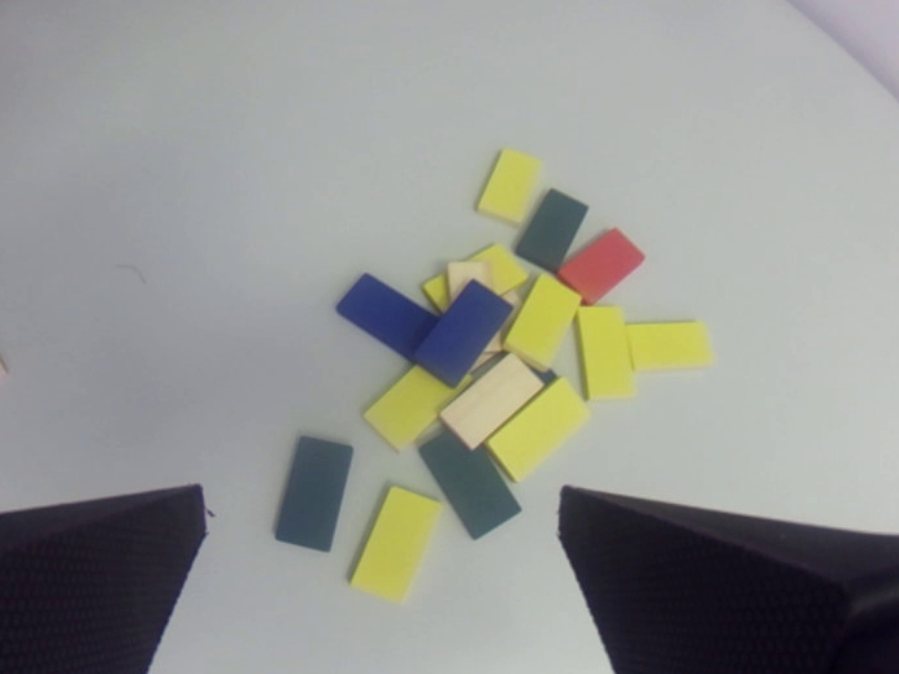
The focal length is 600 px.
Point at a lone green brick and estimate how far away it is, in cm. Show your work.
Location: (313, 491)
Opposite edges: (300, 546), (325, 439)
Size in pixels = sqrt((325 - 300)^2 + (546 - 439)^2) = 110 px
True size ≈ 4.3 cm
Distance = focal length * true size / size in pixels = 600 * 4.3 / 110 = 23.5 cm
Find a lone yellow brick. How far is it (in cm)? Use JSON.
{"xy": [396, 540], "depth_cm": 21.3}
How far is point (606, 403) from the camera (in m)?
0.238
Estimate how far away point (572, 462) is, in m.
0.229
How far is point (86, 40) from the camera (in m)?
0.348
